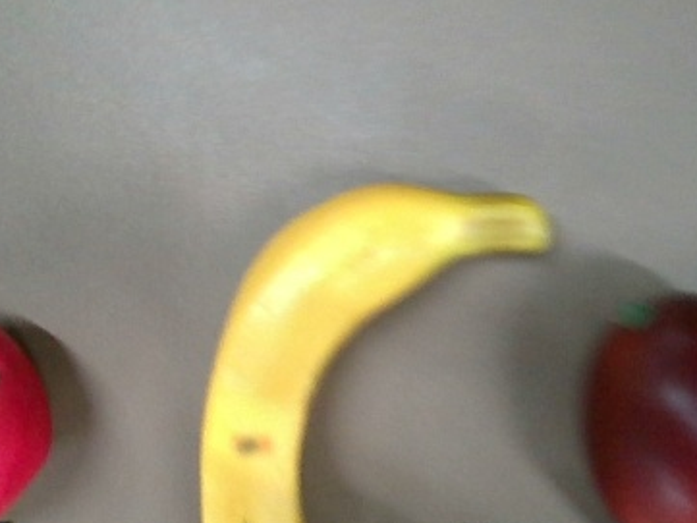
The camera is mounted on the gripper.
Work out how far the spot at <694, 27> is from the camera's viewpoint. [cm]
23.5 cm

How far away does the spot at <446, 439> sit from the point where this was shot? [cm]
25.4 cm

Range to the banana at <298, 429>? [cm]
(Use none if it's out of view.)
22.8 cm

